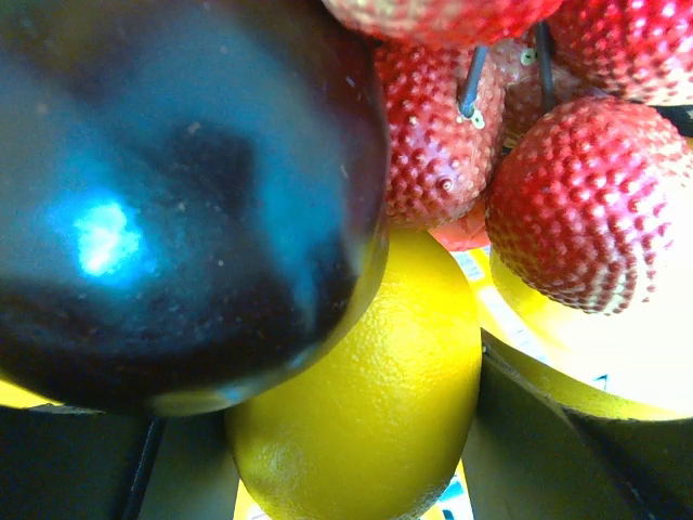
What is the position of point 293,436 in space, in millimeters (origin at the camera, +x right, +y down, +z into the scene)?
(-12, 34, 86)

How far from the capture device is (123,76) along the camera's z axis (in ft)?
0.132

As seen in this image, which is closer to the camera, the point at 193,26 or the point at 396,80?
the point at 193,26

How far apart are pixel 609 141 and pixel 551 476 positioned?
0.174ft

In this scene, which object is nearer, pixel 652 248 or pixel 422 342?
pixel 652 248

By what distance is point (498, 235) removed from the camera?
0.263 ft

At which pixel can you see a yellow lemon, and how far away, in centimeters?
(368, 401), 8.4 centimeters

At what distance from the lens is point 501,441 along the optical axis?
88 millimetres

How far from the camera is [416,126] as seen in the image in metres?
0.068

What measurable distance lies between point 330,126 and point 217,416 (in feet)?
0.251

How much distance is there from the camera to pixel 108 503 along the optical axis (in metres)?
0.061

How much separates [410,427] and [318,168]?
5.9 centimetres

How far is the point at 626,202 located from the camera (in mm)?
64

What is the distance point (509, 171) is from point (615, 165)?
0.63 inches

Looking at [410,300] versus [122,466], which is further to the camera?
[410,300]

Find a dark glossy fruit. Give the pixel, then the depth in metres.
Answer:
[162, 195], 0.044 metres

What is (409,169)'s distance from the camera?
0.231 feet

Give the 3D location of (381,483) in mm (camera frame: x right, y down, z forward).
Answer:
(5, 44, 87)

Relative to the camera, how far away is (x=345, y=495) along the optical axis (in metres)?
0.087
